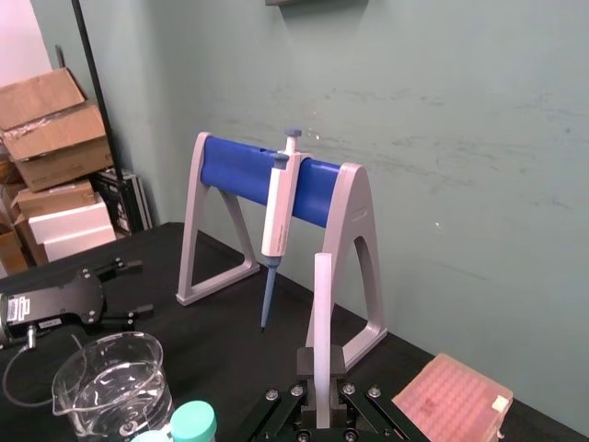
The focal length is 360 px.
Relative to the camera, the surface at (x=26, y=299) sits at a depth of 42.0 cm.
Relative to the camera, the surface at (x=75, y=146) sits at a depth of 163.2 cm.
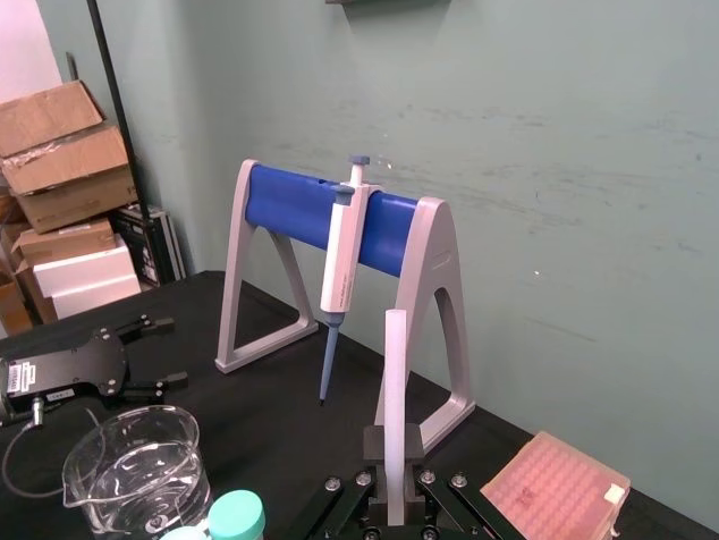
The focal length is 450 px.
Relative to the camera, the surface at (x=635, y=507) sits at a depth of 39.8 cm.
Relative to the camera, the surface at (x=176, y=273) sits at a depth of 177.4 cm.
